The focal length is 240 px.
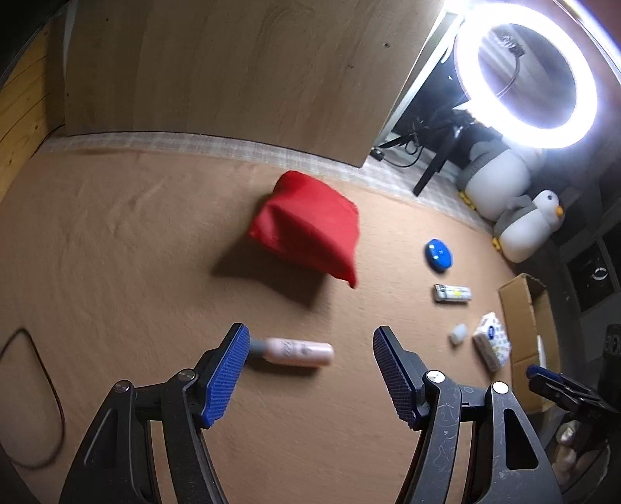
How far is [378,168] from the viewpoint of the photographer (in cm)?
39.5

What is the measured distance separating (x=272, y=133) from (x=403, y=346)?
33.2 centimetres

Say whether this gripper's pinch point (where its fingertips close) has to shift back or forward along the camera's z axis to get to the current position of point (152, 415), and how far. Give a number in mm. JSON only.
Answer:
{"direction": "back", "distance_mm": 73}

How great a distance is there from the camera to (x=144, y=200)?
0.694 ft

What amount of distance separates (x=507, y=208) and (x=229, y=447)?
2.005ft

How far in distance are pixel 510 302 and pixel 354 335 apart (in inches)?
13.34

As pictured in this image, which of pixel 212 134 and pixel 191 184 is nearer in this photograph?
pixel 191 184

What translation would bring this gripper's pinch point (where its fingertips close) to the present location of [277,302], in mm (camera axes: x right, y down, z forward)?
(-31, 1, 83)

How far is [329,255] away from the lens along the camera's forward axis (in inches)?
8.09

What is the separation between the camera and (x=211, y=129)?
288 millimetres

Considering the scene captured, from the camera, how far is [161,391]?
61mm

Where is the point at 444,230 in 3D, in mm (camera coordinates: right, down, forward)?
(236, -60, 373)

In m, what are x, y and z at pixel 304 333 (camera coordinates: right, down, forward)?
(-0.006, 0.062, 0.208)

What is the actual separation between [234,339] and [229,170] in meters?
0.238

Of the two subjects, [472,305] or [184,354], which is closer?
[184,354]

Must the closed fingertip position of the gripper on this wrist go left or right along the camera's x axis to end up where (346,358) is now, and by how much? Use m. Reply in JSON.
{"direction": "right", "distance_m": 0.033}

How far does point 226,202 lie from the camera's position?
0.246m

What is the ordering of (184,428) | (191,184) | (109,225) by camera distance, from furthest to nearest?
(191,184)
(109,225)
(184,428)

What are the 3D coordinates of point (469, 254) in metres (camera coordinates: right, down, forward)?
(0.290, -0.018, 0.371)

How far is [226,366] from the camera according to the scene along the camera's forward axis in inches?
3.33

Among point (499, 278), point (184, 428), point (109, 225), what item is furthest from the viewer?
point (499, 278)

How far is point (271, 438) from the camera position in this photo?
15.4cm

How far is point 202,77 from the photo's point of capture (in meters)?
0.223

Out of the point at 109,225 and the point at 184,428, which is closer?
the point at 184,428

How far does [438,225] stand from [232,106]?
1.248ft

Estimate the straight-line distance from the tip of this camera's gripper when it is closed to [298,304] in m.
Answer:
0.090

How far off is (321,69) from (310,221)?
0.737 feet
